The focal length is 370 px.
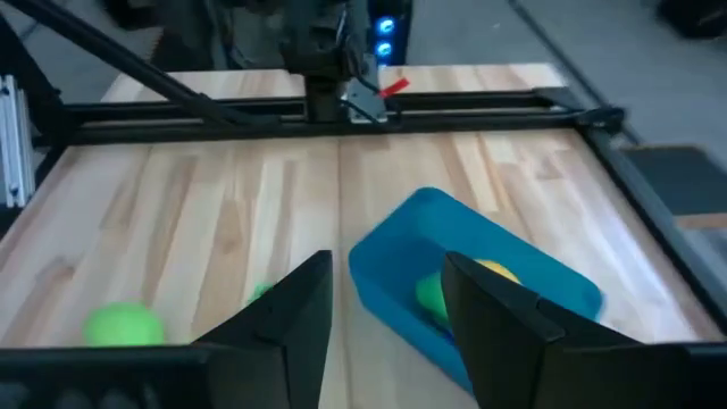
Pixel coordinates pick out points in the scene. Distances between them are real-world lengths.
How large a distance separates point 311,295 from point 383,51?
1988mm

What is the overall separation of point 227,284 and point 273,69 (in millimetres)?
414

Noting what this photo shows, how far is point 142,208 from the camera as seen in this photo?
43.7 centimetres

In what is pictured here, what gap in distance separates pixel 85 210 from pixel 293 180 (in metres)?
0.25

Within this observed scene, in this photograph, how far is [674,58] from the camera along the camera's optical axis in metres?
2.50

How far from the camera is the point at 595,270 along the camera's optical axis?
38.9 cm

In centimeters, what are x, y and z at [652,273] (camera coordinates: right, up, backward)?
(30.9, -7.2, -38.8)

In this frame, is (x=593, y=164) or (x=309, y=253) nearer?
(x=309, y=253)

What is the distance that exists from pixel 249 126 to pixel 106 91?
28.8 centimetres

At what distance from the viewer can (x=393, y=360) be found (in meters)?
0.33

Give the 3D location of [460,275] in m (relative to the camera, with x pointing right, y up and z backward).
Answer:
(0.027, -0.019, -0.100)

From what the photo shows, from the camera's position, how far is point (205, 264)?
0.39 meters

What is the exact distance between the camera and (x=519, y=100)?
1.853 feet

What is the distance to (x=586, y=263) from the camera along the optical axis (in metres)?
0.40

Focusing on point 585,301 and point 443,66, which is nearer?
point 585,301

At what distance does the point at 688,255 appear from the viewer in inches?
15.16

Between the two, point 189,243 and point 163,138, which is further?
point 163,138

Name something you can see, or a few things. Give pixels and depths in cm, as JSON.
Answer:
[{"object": "blue tupperware", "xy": [407, 243], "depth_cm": 40.2}]
